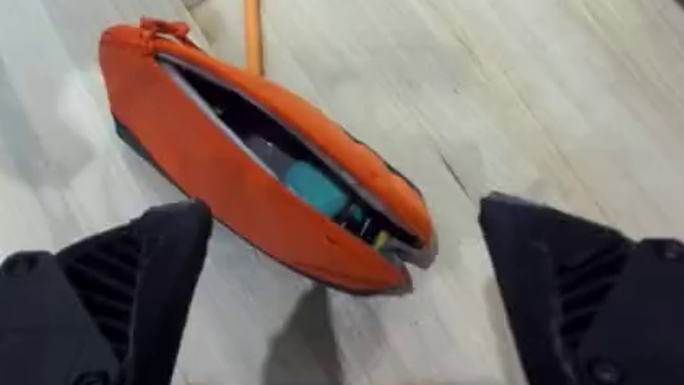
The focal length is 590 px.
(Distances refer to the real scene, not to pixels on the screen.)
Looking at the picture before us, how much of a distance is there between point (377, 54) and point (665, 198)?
206 mm

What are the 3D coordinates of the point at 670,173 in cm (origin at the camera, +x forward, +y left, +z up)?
(37.2, -20.6, 1.2)

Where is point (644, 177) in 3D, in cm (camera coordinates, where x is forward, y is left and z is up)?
(37.3, -19.0, 0.9)

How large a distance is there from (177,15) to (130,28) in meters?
0.110

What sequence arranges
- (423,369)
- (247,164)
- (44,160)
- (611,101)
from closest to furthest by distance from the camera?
(247,164) < (423,369) < (611,101) < (44,160)

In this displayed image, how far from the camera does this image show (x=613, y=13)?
402 millimetres

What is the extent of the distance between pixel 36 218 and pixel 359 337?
0.762 feet

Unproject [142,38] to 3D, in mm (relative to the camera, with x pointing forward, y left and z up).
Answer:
(319, 108, 84)

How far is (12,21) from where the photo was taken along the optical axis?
1.457 ft

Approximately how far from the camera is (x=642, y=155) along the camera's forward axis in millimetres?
376

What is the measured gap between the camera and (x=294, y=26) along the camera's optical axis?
422 mm

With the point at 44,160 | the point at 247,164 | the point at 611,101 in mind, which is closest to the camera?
the point at 247,164

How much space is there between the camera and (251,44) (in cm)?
41.2

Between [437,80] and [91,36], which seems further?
[91,36]

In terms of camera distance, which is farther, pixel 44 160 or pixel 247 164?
pixel 44 160

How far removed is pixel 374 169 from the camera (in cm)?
31.0

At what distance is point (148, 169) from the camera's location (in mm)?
405

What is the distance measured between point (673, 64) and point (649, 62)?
0.015 metres

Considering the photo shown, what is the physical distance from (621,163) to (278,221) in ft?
0.732

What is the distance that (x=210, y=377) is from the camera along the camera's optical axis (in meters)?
0.368

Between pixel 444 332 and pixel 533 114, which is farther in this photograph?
pixel 533 114

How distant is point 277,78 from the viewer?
0.413 meters
